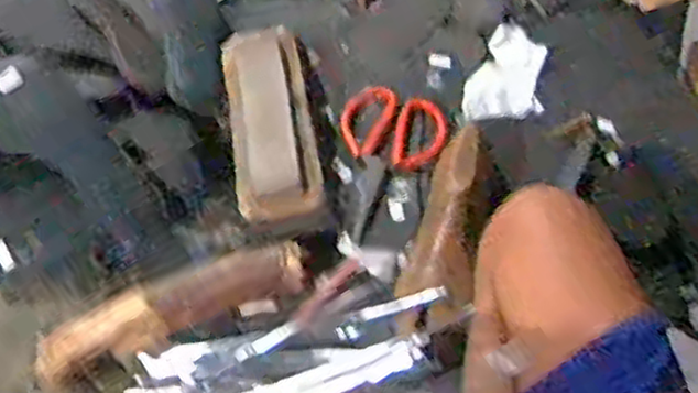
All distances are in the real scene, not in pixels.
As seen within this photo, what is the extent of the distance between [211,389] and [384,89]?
1.238 feet

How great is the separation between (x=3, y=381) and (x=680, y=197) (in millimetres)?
727

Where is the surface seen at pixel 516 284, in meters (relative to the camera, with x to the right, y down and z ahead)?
(0.131, 0.068, 0.646)

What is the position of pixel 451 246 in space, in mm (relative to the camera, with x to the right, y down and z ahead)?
(101, 49, 814)

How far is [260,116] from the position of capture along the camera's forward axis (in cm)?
87.3

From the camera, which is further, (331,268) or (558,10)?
(558,10)

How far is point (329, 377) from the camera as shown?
2.648 feet

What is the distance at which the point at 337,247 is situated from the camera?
2.745 ft

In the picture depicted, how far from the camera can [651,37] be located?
100.2cm

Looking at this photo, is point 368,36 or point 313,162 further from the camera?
point 368,36

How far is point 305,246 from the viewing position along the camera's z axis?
0.83 m

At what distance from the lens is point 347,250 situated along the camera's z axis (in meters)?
0.84

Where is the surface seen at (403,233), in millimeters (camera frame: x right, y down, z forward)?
(56, 38, 849)

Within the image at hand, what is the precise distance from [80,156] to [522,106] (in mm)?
496

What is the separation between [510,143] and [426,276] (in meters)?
0.21

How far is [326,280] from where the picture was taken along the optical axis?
82.9cm

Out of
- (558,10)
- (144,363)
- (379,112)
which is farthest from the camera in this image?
(558,10)

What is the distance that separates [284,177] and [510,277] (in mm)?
281

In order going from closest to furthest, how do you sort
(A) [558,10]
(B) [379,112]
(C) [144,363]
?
1. (C) [144,363]
2. (B) [379,112]
3. (A) [558,10]

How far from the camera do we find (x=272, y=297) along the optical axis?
0.82 m

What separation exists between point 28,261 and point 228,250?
214mm

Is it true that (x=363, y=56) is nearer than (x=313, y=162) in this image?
No

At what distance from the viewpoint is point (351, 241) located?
839 millimetres
